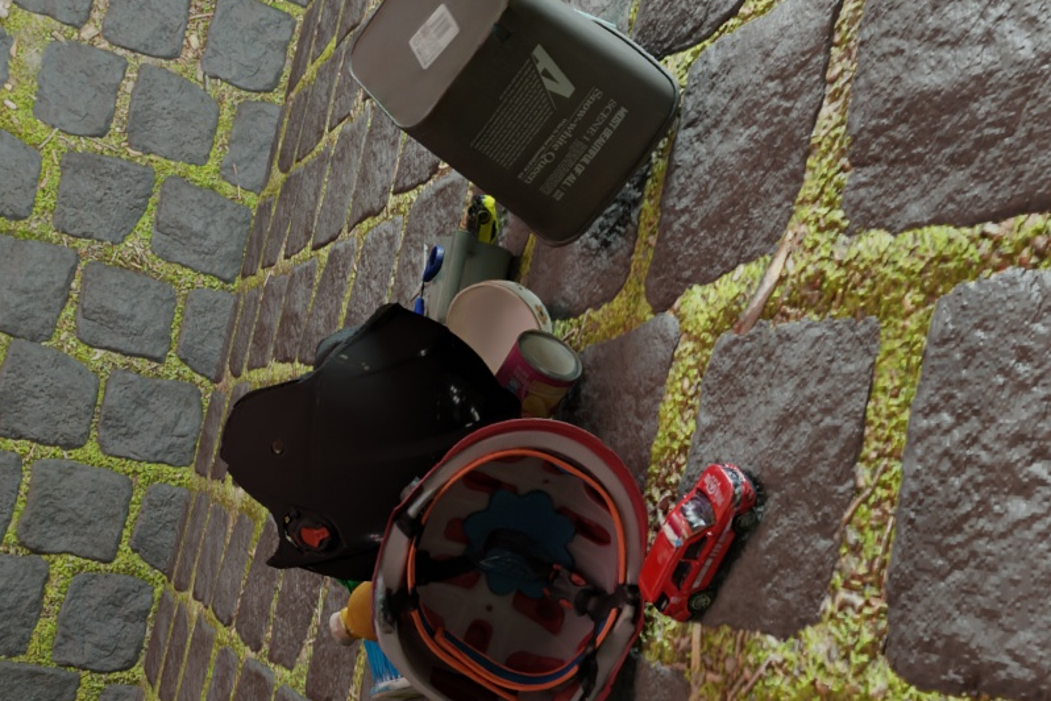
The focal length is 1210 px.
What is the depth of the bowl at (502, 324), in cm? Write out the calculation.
Edges: (463, 341), (530, 290)
True span ~ 8.5 cm
Span in the image = sqrt((530 - 463)**2 + (341 - 290)**2) = 84 px
Depth = focal length * true span / span in the image = 1210 * 8.5 / 84 = 122.4 cm
